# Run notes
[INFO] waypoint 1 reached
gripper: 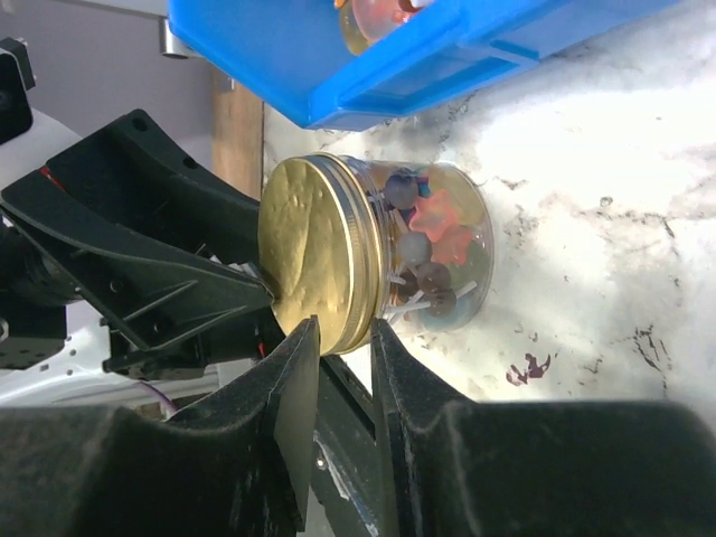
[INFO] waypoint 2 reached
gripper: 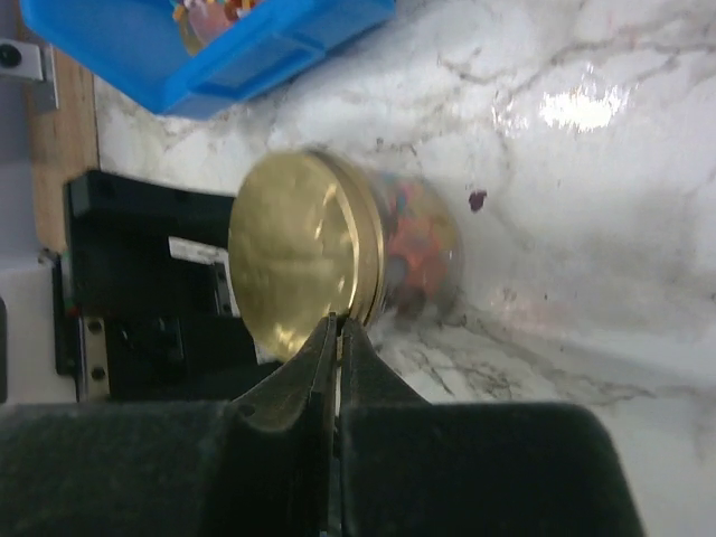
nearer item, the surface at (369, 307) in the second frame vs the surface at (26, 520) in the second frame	The surface at (26, 520) in the second frame.
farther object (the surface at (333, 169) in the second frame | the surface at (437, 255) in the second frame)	The surface at (437, 255) in the second frame.
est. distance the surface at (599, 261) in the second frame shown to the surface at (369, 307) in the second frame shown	86 mm.
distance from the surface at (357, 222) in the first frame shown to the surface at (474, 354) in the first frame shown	89 mm.
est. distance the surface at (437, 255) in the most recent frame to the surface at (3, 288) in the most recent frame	172 mm.
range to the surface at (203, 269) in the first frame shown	197 mm.
